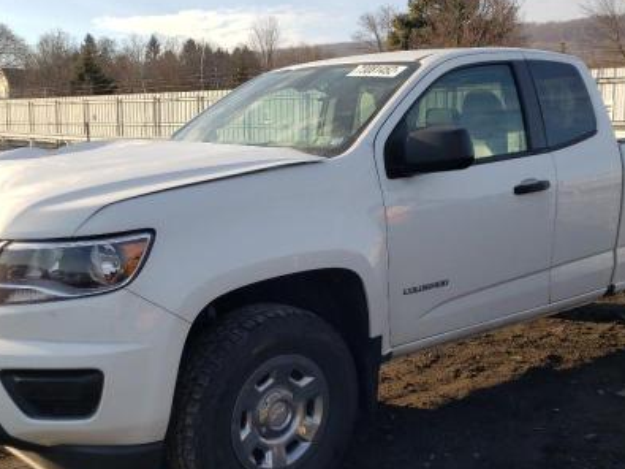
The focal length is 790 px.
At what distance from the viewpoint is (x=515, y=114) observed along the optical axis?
14.3ft

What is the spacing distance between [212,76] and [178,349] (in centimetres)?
4014

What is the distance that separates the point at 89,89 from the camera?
2081 inches

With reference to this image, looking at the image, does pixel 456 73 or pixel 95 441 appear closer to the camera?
pixel 95 441

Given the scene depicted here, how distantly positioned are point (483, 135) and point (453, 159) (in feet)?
2.49

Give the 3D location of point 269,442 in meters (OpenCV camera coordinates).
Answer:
(-0.17, 0.86, 3.27)

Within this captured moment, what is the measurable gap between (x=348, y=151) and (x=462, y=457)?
1.61m

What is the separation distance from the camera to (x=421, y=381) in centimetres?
500

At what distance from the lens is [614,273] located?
4.81 m

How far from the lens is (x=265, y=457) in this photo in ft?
10.7

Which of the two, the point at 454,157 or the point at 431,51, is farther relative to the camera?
the point at 431,51

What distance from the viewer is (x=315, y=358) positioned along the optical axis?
3.32 m

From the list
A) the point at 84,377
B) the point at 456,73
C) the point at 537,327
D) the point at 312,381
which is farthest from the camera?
the point at 537,327

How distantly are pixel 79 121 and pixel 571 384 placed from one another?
1263 inches

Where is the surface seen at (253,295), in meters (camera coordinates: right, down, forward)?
(-0.24, 0.26, 3.34)

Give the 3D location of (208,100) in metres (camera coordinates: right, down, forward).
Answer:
(-3.53, -4.55, 27.44)

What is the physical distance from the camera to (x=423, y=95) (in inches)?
153

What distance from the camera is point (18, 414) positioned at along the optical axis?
9.34 feet

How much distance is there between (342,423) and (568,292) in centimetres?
182

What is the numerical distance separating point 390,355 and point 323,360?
19.1 inches

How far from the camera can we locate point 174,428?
303cm

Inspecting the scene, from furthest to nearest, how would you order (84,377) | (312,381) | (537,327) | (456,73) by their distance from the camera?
(537,327), (456,73), (312,381), (84,377)

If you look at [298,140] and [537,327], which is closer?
[298,140]
